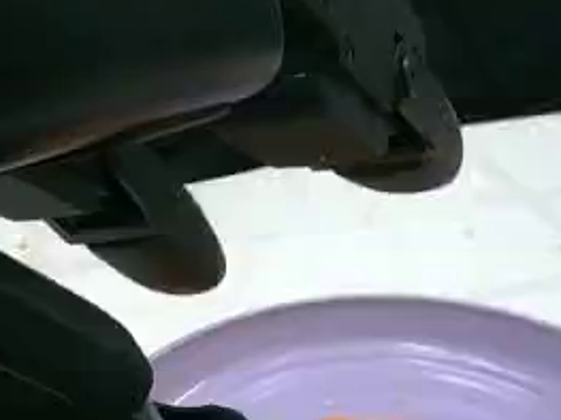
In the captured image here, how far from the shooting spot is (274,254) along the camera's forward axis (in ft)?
1.388

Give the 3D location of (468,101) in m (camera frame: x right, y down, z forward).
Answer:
(0.190, -0.109, 0.863)

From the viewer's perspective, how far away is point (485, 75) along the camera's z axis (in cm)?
85.7

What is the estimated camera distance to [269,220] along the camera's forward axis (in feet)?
1.508

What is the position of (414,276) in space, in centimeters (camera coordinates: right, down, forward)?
(6.3, 3.2, 39.4)

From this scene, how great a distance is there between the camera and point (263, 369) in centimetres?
30.5

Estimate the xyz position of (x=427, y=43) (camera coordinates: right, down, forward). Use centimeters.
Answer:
(14.2, -15.9, 83.2)

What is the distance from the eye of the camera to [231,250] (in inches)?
16.95

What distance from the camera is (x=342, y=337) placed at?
31.7 cm

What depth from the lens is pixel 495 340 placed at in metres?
0.305

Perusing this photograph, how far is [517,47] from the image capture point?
2.793 ft

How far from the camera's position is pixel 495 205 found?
46.2 cm
